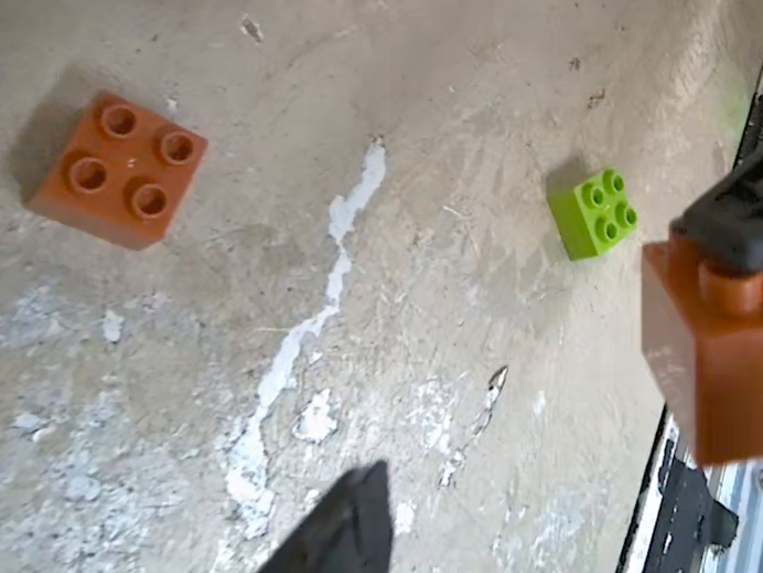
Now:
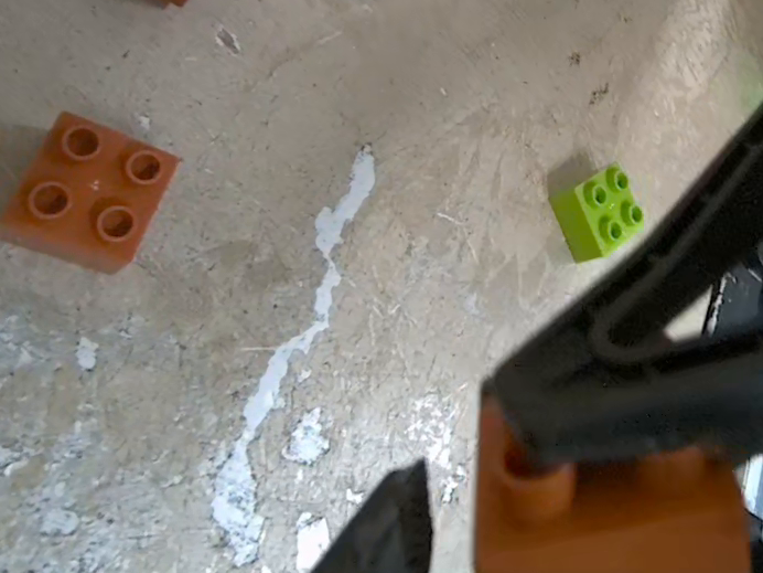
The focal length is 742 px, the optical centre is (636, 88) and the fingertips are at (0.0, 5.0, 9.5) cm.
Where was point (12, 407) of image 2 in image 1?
[41, 375]
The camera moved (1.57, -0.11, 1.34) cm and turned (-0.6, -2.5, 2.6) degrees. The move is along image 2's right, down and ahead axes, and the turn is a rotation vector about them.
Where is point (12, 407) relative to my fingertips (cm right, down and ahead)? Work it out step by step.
In image 1: (41, 375)
Lens distortion: small
With the camera's turn undone = (41, 375) rotated by (0.6, 2.5, -2.6) degrees = (107, 382)
Parallax in x = 107 - 12 = 95 px
Pixels from centre = 107 - 636 = -529 px
Depth = (focal length × move right - pixels from centre × move ahead) / parallax = (742 × 1.57 - (-529) × 1.34) / 95 = (1164.94 - (-708.86)) / 95 = 1873.8 / 95 = 19.7 cm
Right of the camera ≈ -16.6 cm
Down from the camera ≈ 8.0 cm
From the fingertips = (right, down, depth) - fingertips = (-16.6, 8.0, 19.7) - (0.0, 5.0, 9.5) = (-16.6, 3.0, 10.2) cm
Between the fingers? no
